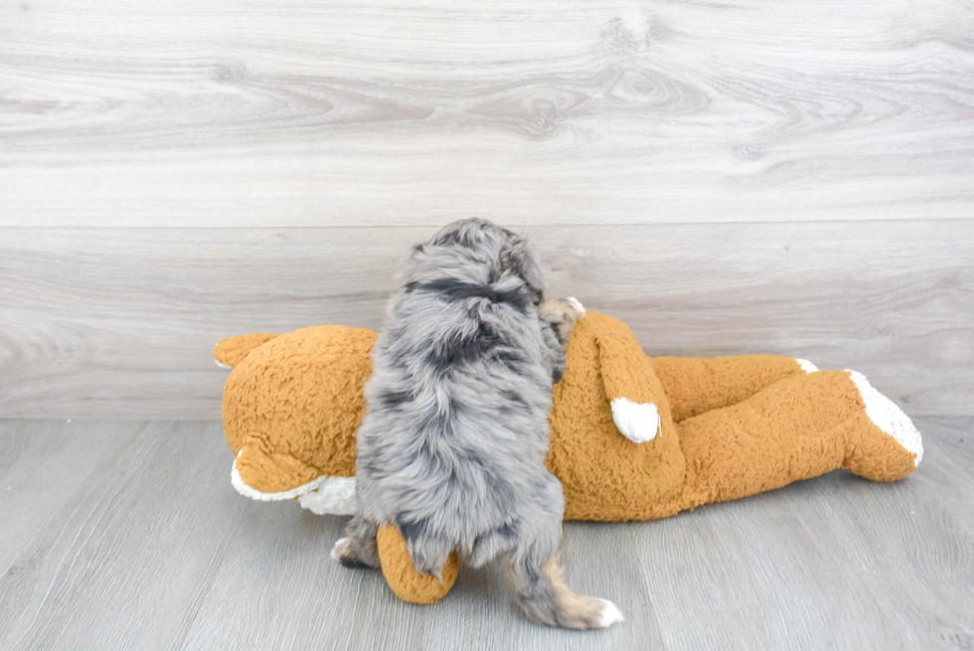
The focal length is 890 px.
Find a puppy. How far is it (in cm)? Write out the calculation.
Pixel: (469, 421)
Opposite edges: (457, 222), (532, 618)
Span in pixels = sqrt((532 - 457)^2 + (618 - 222)^2) = 403 px
True span: about 32.3 cm
Distance = focal length * true span / span in pixels = 890 * 32.3 / 403 = 71.3 cm
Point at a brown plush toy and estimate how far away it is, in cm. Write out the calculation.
Pixel: (592, 421)
Opposite edges: (225, 426), (915, 431)
Span in pixels = sqrt((915 - 225)^2 + (431 - 426)^2) = 690 px
True span: about 62.8 cm
Distance = focal length * true span / span in pixels = 890 * 62.8 / 690 = 81.0 cm
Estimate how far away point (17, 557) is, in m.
0.817
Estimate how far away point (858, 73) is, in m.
0.900
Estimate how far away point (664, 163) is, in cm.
92.3
